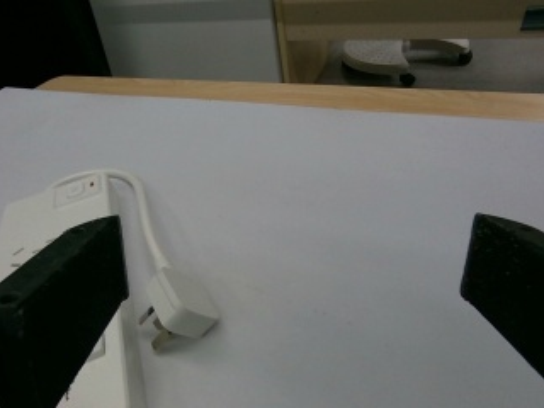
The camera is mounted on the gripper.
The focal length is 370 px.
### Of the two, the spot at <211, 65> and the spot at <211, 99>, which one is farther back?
The spot at <211, 65>

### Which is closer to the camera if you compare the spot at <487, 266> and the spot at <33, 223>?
The spot at <487, 266>

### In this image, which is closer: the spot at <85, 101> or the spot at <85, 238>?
The spot at <85, 238>

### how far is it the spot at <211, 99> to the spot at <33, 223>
0.288 m

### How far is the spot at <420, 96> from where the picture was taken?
0.424 m

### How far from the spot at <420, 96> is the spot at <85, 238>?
0.425 m

